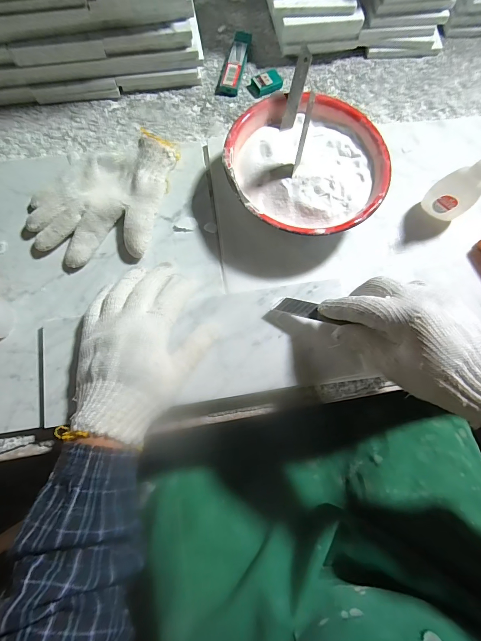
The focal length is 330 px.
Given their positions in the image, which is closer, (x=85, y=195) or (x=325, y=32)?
(x=85, y=195)

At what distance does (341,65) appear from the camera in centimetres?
44.7

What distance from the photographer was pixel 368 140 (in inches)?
13.73

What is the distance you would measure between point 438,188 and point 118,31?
398 mm

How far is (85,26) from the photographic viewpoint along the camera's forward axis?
36.1cm

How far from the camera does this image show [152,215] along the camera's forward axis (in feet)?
1.146

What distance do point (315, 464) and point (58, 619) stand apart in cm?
32.9

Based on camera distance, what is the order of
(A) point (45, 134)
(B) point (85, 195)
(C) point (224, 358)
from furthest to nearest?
1. (A) point (45, 134)
2. (B) point (85, 195)
3. (C) point (224, 358)

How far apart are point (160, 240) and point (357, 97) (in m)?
0.326

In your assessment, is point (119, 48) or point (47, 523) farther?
point (119, 48)

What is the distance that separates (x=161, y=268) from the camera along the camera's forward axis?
32.8 cm

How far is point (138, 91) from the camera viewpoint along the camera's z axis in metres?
0.423

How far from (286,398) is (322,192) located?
212 millimetres

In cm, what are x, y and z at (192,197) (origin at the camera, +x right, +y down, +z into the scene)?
(-5.5, -14.1, 37.6)

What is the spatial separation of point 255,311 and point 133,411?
14.7cm

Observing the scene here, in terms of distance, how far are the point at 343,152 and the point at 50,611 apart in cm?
45.2

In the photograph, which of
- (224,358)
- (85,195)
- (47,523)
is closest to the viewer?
(47,523)

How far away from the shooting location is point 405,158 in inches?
15.70

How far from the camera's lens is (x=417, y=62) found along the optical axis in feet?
1.482

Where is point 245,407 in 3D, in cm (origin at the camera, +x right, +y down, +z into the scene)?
(0.5, 8.9, 33.4)

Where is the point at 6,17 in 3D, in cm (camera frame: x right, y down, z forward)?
(-23.9, -31.0, 33.5)

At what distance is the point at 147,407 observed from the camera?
0.269m

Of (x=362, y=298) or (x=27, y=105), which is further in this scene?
(x=27, y=105)
